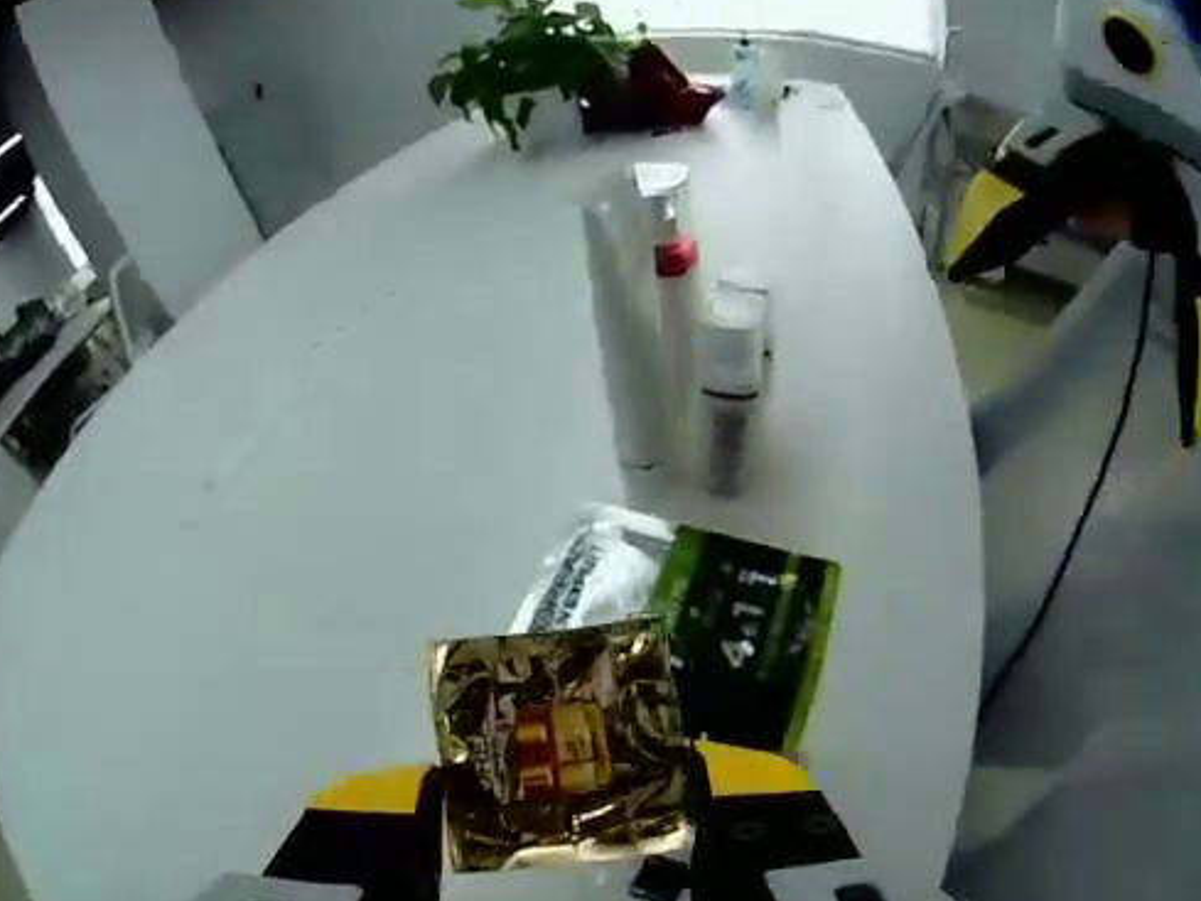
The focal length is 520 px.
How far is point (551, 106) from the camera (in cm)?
72.5
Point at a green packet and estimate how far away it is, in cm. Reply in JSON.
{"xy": [747, 639], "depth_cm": 24.0}
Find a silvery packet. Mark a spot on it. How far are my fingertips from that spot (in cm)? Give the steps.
Where the fingertips would meet: pixel (534, 715), depth ≈ 12.4 cm
Silvery packet: pixel (590, 570), depth ≈ 28.3 cm
Forward = object depth - fingertip depth = 28.3 - 12.4 = 15.9 cm
Right of the fingertips ≈ 2.8 cm
Down from the fingertips ≈ -2.0 cm
Distance = √(forward² + right² + down²) = √(15.9² + 2.8² + (-2.0)²) = 16.3 cm
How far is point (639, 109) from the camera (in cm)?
76.2
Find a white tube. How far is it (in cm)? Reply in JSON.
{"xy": [617, 330], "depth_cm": 20.4}
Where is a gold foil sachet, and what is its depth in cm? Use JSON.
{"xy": [556, 764], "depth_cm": 11.1}
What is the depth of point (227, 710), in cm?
28.1
